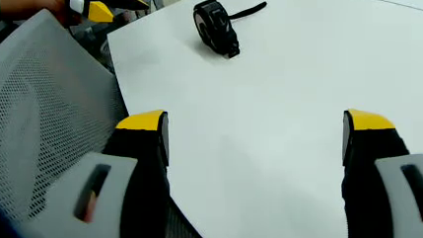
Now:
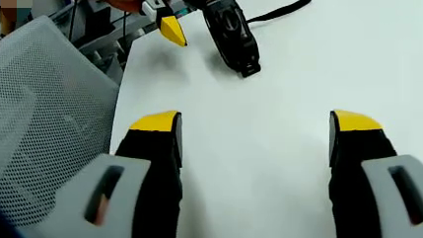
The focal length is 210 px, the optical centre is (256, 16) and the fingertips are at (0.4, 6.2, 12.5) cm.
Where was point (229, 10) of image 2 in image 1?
[219, 11]
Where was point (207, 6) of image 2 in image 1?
[201, 8]
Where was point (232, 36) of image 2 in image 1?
[220, 29]
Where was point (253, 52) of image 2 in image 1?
[234, 41]
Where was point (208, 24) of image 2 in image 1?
[200, 20]
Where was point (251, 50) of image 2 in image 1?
[233, 39]
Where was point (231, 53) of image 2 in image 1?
[219, 42]
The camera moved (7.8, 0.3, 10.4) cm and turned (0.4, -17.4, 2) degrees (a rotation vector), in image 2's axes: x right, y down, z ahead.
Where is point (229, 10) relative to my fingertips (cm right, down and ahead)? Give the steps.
Match in image 1: (219, 11)
Lens distortion: small
With the camera's turn undone = (219, 11) rotated by (-0.4, 17.4, -2) degrees = (283, 13)
Parallax in x = 283 - 229 = 54 px
Pixels from centre = 283 - 256 = 27 px
Depth = (focal length · move right - pixels from centre · move ahead) / parallax = (210 · 7.8 - 27 · 10.4) / 54 = (1638 - 280.8) / 54 = 1357.2 / 54 = 25.1 cm
Right of the camera = (x - centre x) · depth / focal length = (229 - 256) · 25.1 / 210 = -3.2 cm
Down from the camera = (y - centre y) · depth / focal length = (10 - 16) · 25.1 / 210 = -0.7 cm
Offset = (right, down, depth) - fingertips = (-3.2, -0.7, 25.1) - (0.4, 6.2, 12.5) = (-3.6, -6.9, 12.6) cm
Is that point where the fingertips would close? no
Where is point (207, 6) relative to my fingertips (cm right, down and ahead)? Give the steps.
Match in image 1: (201, 8)
Lens distortion: small
With the camera's turn undone = (201, 8) rotated by (-0.4, 17.4, -2) degrees = (266, 10)
Parallax in x = 266 - 207 = 59 px
Pixels from centre = 266 - 256 = 10 px
Depth = (focal length · move right - pixels from centre · move ahead) / parallax = (210 · 7.8 - 10 · 10.4) / 59 = (1638 - 104) / 59 = 1534 / 59 = 26.0 cm
Right of the camera = (x - centre x) · depth / focal length = (207 - 256) · 26.0 / 210 = -6.1 cm
Down from the camera = (y - centre y) · depth / focal length = (6 - 16) · 26.0 / 210 = -1.2 cm
Offset = (right, down, depth) - fingertips = (-6.1, -1.2, 26.0) - (0.4, 6.2, 12.5) = (-6.5, -7.4, 13.5) cm
Is that point where the fingertips would close? no
